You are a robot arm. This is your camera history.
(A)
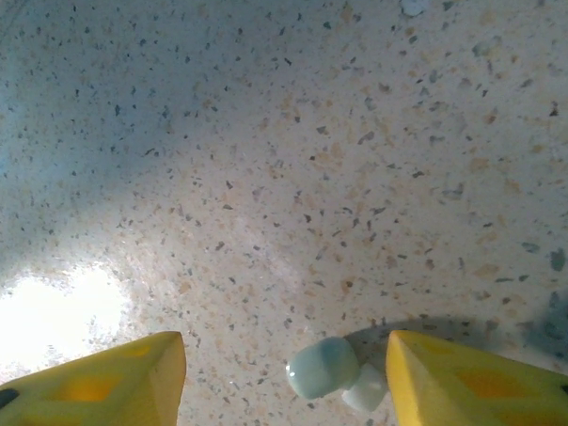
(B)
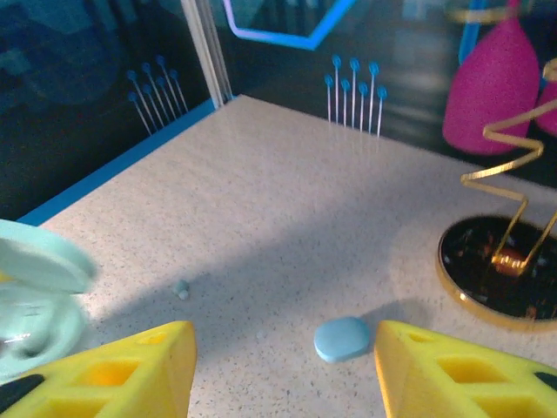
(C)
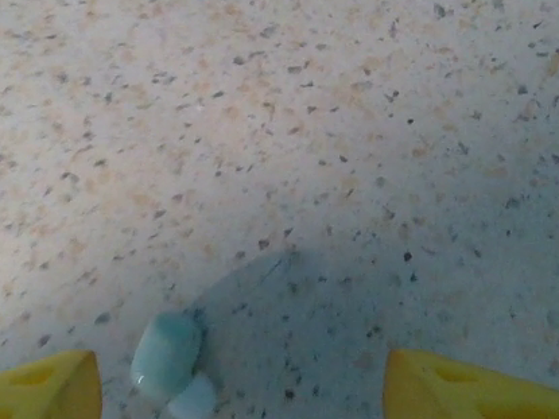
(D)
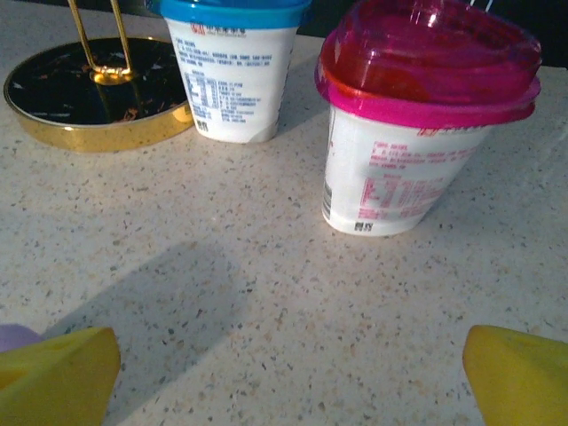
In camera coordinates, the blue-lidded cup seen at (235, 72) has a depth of 21.5 centimetres.
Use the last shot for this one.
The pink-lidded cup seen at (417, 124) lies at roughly 13.5 centimetres from the camera.
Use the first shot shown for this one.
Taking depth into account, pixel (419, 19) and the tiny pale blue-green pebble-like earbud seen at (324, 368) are 10.0 centimetres apart.
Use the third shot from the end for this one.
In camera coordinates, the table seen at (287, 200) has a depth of 55.2 centimetres.
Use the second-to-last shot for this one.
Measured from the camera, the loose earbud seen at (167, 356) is 12.7 centimetres away.
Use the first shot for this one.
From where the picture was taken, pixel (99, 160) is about 15.7 centimetres away.
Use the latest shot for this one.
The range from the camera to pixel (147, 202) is 22.1 centimetres.
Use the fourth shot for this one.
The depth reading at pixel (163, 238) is 20.3 centimetres.
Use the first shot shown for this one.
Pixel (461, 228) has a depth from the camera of 9.4 centimetres.
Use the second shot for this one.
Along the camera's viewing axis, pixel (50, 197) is 66.5 centimetres out.
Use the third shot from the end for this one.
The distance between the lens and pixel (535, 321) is 34.6 centimetres.
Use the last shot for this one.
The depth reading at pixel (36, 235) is 19.8 centimetres.
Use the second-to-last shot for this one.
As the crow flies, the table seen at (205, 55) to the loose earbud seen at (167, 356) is 8.3 centimetres.
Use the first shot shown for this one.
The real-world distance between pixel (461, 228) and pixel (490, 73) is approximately 3.8 centimetres.
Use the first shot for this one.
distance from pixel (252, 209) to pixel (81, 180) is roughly 9.2 centimetres
